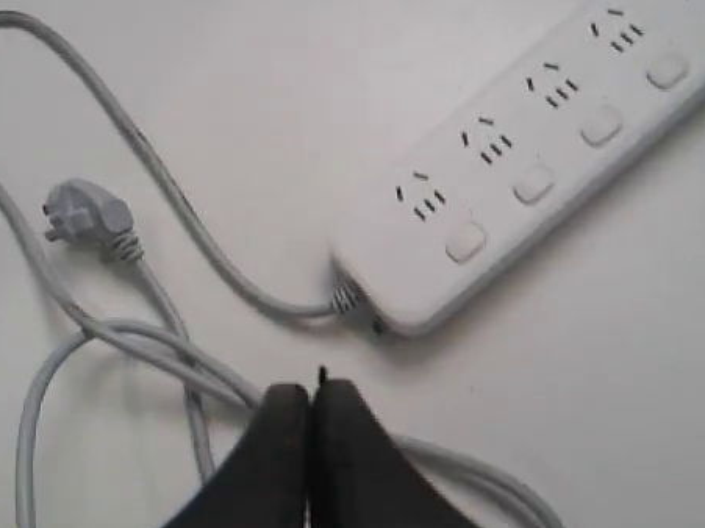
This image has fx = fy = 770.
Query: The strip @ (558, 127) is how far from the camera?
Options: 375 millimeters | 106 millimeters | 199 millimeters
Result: 375 millimeters
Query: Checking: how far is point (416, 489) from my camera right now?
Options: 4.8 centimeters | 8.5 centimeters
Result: 8.5 centimeters
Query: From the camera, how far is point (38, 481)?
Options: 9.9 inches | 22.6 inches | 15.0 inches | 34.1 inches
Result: 15.0 inches
